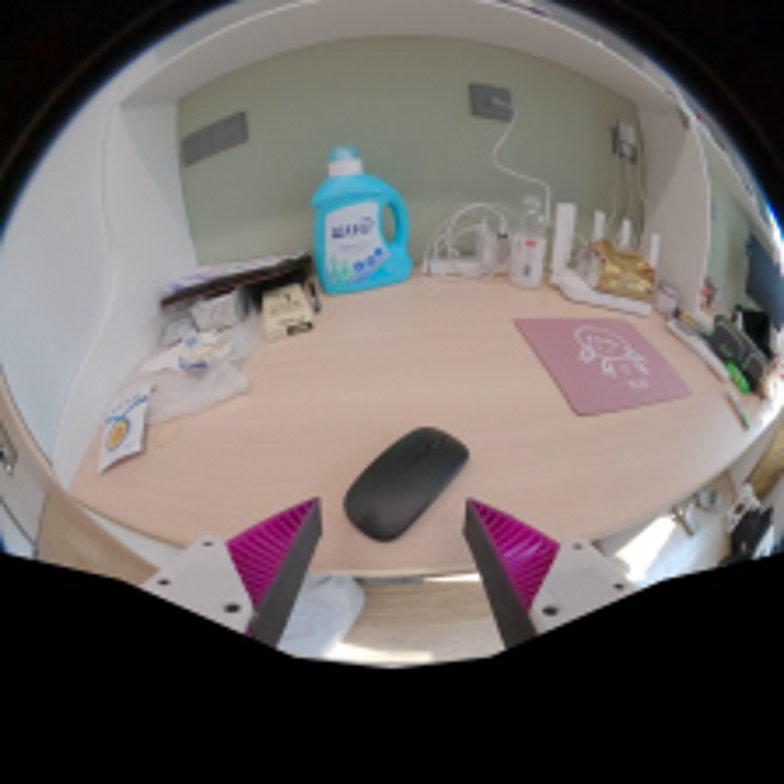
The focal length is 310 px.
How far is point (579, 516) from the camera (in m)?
0.198
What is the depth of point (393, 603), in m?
0.758
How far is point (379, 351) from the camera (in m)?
0.389
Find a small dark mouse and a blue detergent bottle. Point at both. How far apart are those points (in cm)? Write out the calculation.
Small dark mouse: pixel (404, 481), depth ≈ 21.6 cm
Blue detergent bottle: pixel (351, 250), depth ≈ 48.8 cm
Gap across the image ≈ 31.9 cm
Depth gap = 48.8 - 21.6 = 27.2 cm
Straight-line distance = sqrt(gap across the image^2 + depth gap^2) = sqrt(31.9^2 + 27.2^2) = 41.9 cm
